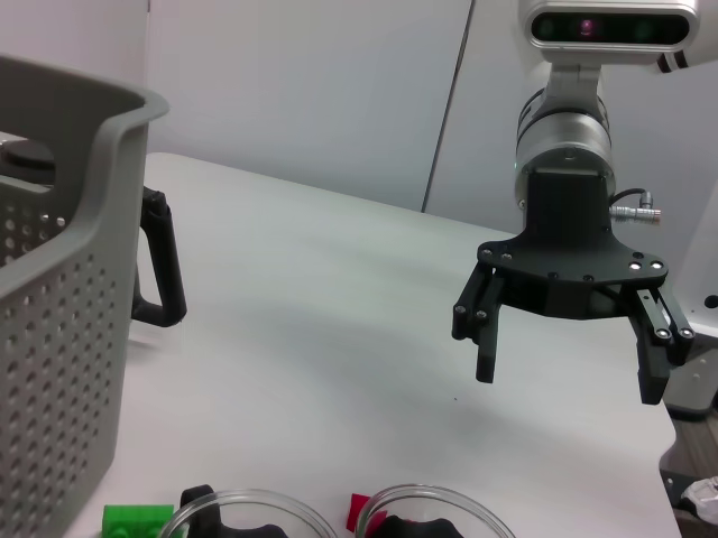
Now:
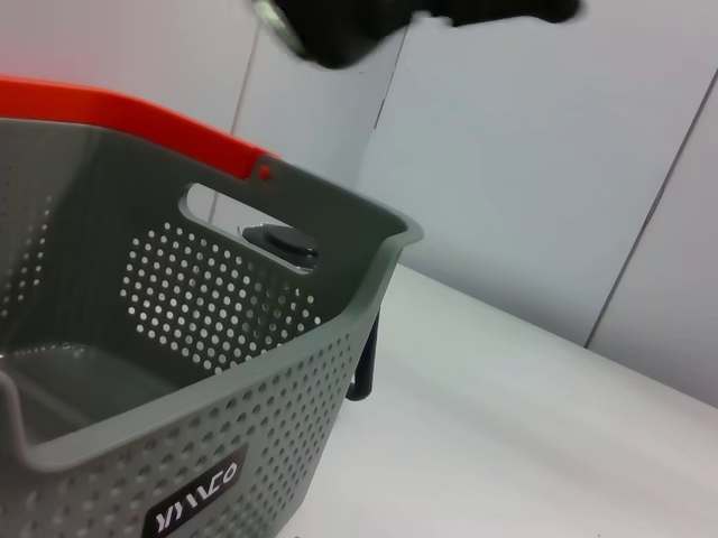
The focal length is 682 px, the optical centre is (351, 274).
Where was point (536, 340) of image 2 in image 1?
[370, 215]
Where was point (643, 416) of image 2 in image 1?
hidden
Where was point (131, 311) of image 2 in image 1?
out of view
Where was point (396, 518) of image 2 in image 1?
[233, 444]
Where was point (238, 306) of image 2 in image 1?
out of view
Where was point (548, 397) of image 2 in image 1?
[387, 271]
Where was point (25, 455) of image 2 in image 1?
out of view
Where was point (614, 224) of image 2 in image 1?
[425, 79]
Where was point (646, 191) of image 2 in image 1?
[450, 37]
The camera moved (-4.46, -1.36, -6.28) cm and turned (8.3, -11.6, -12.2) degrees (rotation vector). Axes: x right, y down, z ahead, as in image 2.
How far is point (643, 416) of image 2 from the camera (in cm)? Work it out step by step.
Same point in image 1: hidden, so can't triangulate
Estimated depth ≈ 74.9 cm
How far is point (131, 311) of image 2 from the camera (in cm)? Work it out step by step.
Same point in image 1: out of view, so can't triangulate
Estimated depth ≈ 50.1 cm
